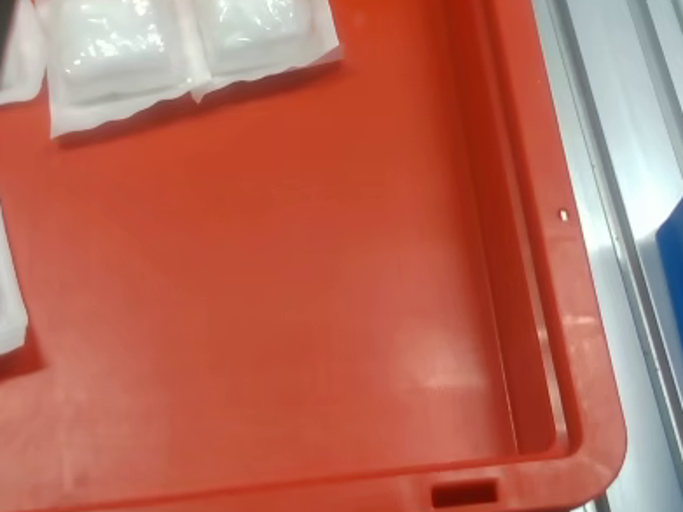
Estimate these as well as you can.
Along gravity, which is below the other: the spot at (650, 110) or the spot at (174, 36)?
The spot at (650, 110) is lower.
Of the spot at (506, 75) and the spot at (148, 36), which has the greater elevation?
It's the spot at (506, 75).
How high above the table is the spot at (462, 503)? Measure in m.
It's 0.079 m up.
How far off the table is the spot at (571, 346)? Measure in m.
It's 0.081 m up.
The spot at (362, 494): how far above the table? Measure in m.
It's 0.080 m up.
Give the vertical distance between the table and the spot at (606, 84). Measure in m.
It's 0.000 m up.
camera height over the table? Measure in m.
The camera is at 0.432 m.
